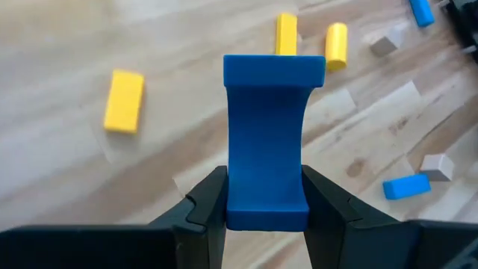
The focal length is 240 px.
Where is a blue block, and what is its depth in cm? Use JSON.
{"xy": [270, 142], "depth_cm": 9.4}
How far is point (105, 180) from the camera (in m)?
0.233
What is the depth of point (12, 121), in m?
0.218
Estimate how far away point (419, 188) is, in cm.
35.1
